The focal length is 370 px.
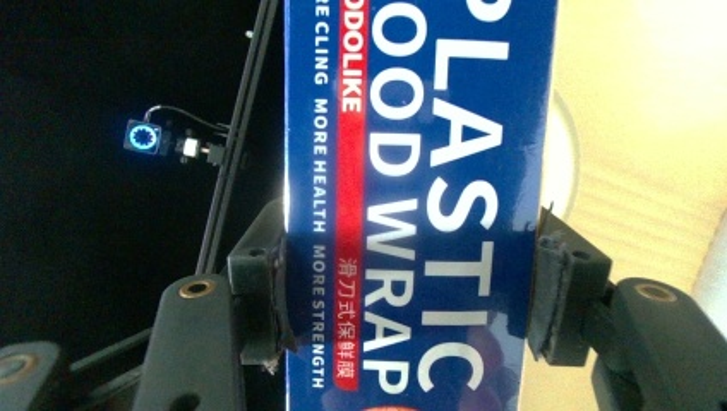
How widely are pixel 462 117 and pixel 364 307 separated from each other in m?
0.045

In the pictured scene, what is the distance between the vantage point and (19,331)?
0.853m

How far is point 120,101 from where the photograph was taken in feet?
2.851

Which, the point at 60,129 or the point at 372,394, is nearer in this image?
the point at 372,394

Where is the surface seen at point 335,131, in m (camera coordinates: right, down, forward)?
(-0.006, -0.015, 0.075)

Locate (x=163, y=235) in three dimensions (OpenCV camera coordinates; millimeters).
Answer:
(-503, 77, 938)

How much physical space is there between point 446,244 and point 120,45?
3.394 ft

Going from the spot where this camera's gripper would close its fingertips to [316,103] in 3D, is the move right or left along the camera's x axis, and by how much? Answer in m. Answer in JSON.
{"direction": "left", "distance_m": 0.018}

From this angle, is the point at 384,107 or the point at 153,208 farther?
the point at 153,208

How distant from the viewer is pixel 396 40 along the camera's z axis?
7.2 cm

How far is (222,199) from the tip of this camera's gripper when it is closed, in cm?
91.4

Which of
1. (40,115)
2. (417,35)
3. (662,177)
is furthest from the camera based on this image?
(40,115)

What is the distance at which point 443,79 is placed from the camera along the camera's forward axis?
7.3 centimetres

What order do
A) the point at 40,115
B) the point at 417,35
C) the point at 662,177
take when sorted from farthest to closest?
the point at 40,115
the point at 662,177
the point at 417,35

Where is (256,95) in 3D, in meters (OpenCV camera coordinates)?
(-0.271, -0.281, 0.947)

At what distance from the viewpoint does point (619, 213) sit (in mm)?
227

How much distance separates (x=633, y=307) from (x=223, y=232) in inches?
39.45

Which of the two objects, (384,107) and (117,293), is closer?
(384,107)

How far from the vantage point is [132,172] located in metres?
0.899

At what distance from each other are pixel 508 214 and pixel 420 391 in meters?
0.045

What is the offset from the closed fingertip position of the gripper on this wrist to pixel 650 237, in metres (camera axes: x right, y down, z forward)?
(0.171, 0.014, 0.119)

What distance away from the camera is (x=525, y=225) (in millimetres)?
78

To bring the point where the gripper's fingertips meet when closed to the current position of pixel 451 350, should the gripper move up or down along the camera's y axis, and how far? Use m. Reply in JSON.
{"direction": "down", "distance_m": 0.026}

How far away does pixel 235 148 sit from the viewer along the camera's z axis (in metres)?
0.940

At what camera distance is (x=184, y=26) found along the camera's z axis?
34.99 inches

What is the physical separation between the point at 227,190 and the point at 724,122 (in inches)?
36.03
